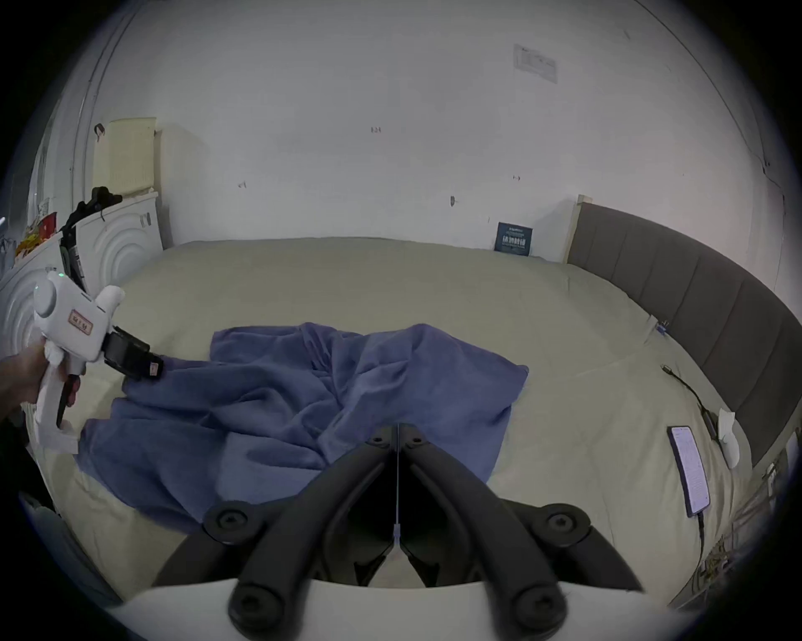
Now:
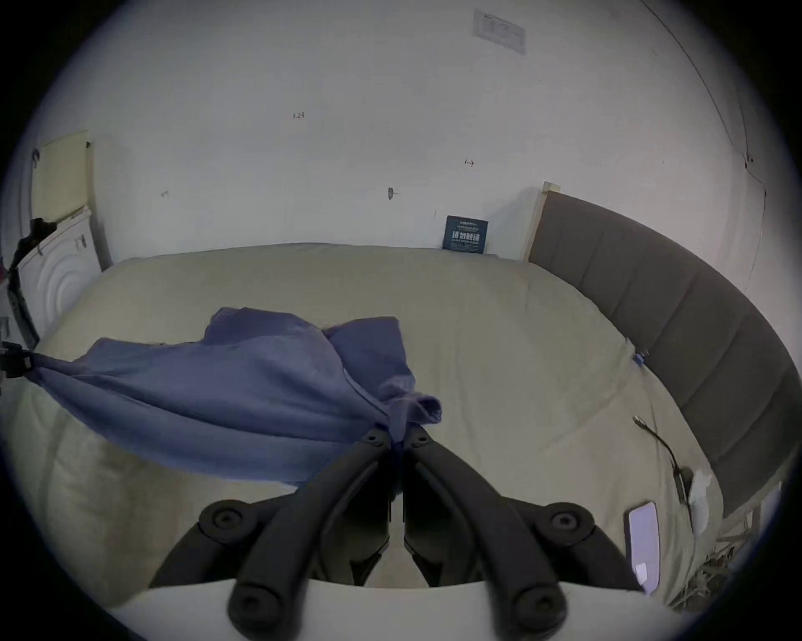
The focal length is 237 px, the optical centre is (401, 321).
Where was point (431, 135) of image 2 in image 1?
[485, 153]
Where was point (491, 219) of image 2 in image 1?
[535, 226]
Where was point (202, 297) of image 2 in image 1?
[298, 264]
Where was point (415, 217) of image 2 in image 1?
[471, 222]
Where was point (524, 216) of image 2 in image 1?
[562, 224]
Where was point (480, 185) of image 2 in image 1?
[525, 197]
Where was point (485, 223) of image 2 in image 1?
[530, 230]
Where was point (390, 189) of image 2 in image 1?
[452, 198]
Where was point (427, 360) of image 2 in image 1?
[504, 309]
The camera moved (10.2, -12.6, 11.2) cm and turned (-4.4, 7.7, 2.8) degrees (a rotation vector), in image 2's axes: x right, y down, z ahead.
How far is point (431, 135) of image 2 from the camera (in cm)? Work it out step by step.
Same point in image 1: (485, 153)
Lens distortion: too large to triangulate
Depth ≈ 65.2 cm
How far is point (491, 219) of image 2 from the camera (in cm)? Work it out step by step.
Same point in image 1: (535, 226)
Lens distortion: too large to triangulate
Depth ≈ 85.1 cm
